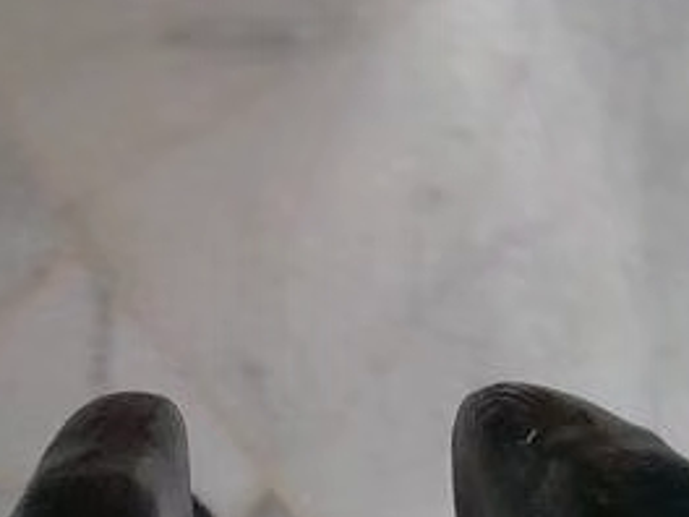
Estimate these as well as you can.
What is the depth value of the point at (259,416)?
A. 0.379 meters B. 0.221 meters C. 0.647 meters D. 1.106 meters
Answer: C. 0.647 meters
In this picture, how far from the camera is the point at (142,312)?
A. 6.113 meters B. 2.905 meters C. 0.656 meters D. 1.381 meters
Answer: C. 0.656 meters
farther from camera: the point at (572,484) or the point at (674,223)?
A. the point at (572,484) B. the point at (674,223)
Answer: B. the point at (674,223)
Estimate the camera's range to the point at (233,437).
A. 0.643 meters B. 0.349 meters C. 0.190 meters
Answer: A. 0.643 meters
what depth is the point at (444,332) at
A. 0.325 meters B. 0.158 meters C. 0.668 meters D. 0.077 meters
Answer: C. 0.668 meters
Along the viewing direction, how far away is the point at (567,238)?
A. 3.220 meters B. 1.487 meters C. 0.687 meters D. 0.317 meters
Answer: C. 0.687 meters
